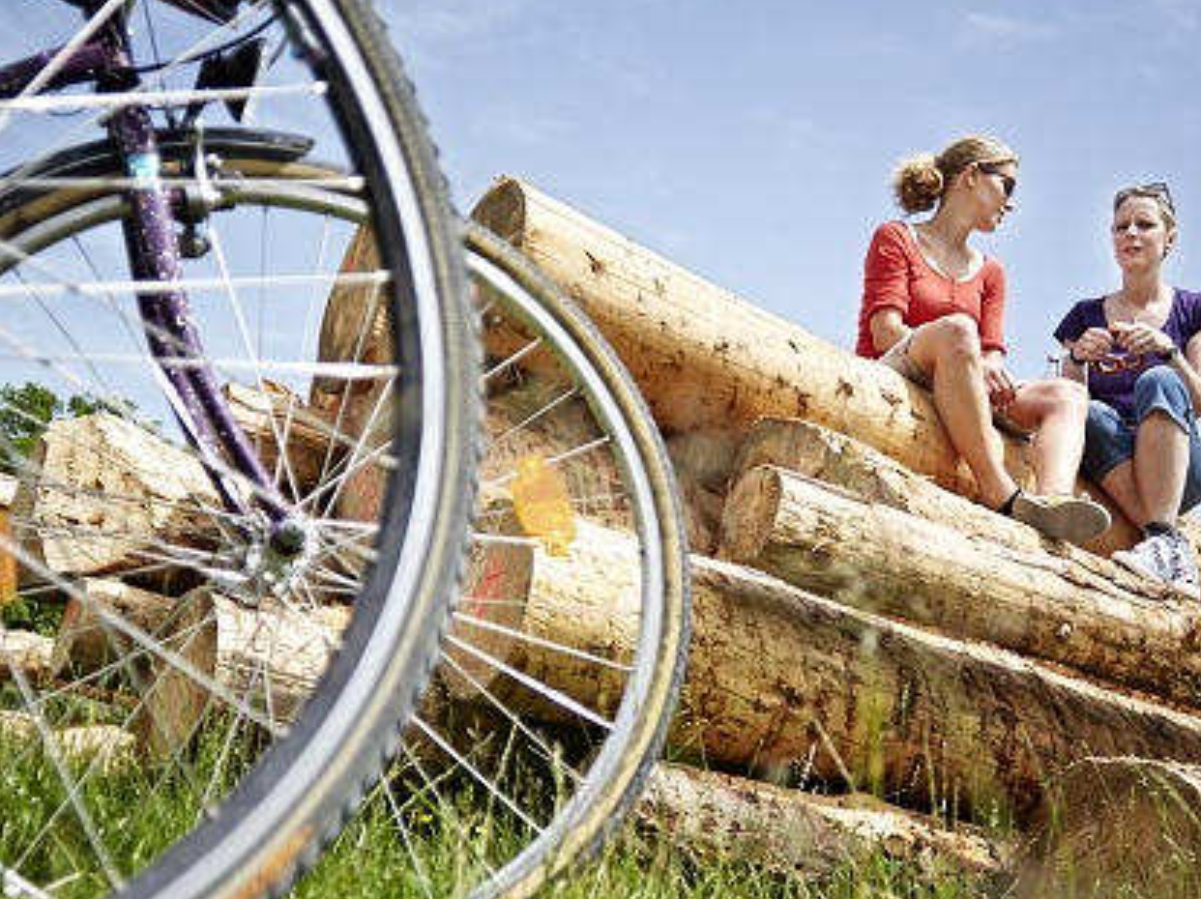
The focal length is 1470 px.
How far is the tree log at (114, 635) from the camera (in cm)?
410.5
